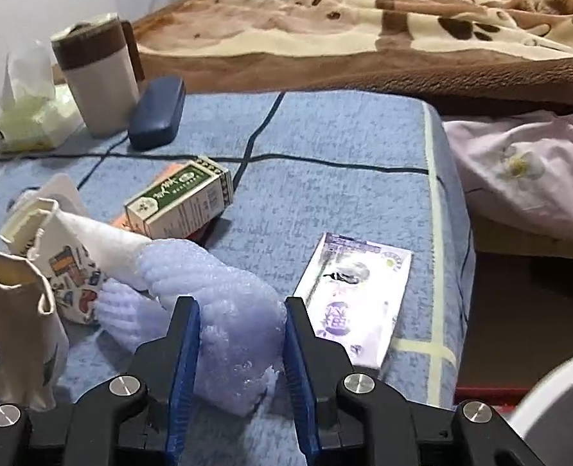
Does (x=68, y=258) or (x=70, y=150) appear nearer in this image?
(x=68, y=258)

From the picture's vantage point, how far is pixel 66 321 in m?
0.231

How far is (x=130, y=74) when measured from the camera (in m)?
0.408

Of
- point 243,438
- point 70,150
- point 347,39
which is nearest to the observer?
point 243,438

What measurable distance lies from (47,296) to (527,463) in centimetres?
17.5

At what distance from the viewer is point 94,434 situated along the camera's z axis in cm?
6.0

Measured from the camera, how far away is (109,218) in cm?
30.8

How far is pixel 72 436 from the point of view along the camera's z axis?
0.059 metres

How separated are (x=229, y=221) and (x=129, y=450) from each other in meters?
0.230

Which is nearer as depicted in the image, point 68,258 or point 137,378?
point 137,378

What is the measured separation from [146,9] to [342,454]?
92.40 inches

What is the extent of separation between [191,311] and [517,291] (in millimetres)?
786

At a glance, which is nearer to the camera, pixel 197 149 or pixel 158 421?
pixel 158 421

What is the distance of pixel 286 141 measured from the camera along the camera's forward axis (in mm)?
353

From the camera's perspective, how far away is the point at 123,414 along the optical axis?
68mm

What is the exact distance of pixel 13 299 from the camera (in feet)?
0.492

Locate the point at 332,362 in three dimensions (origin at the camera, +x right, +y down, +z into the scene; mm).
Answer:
(12, 31, 92)

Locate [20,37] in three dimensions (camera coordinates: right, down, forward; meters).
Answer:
(-1.043, -0.784, 1.175)

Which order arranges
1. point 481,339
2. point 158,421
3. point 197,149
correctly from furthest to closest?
point 481,339
point 197,149
point 158,421

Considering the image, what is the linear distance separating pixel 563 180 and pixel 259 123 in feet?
1.309

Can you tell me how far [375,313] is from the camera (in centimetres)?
17.6

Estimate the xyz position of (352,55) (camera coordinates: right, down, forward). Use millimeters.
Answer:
(122, -302, 629)

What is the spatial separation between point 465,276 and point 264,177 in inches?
10.54
